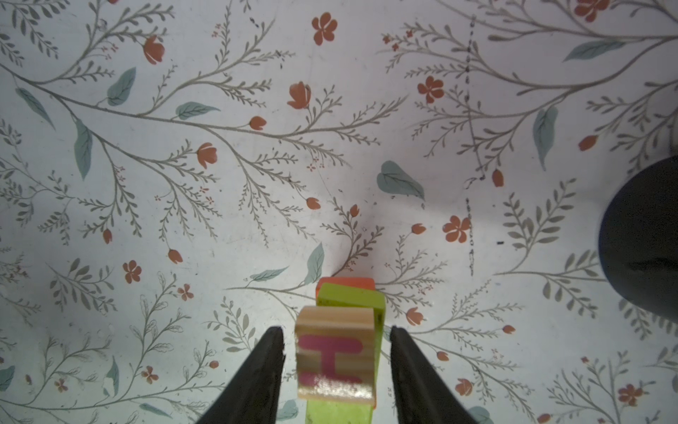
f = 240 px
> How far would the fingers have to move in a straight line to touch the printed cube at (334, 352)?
~0.3 inches
